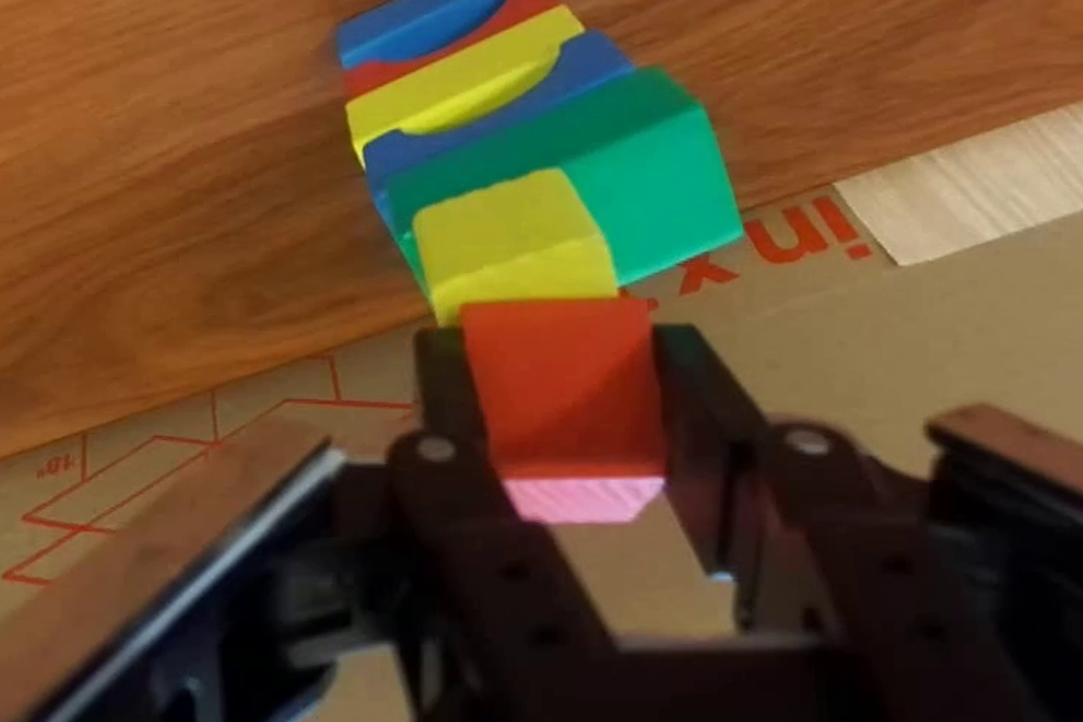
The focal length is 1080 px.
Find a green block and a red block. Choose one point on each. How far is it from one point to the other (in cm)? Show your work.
Green block: pixel (659, 184), depth ~ 20.1 cm
Red block: pixel (565, 389), depth ~ 16.2 cm
Difference across the image ~ 4.2 cm
Depth difference = 20.1 - 16.2 = 3.9 cm
Distance = sqrt(difference across the image**2 + depth difference**2) = sqrt(4.2**2 + 3.9**2) = 5.7 cm
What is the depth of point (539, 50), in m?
0.254
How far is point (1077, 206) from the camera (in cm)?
36.4
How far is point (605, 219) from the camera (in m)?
0.203
